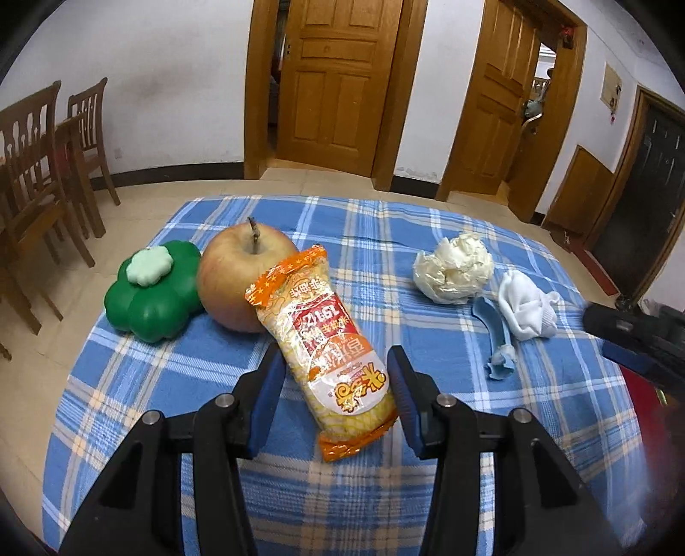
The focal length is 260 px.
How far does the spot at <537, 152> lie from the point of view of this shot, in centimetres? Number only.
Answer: 153.6
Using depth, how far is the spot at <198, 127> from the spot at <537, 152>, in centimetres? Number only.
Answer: 258.7
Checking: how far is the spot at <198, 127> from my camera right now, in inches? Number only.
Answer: 51.6
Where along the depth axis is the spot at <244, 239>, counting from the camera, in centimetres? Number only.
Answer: 14.6
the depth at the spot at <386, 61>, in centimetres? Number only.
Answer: 122.5
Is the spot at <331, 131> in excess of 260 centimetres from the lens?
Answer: No
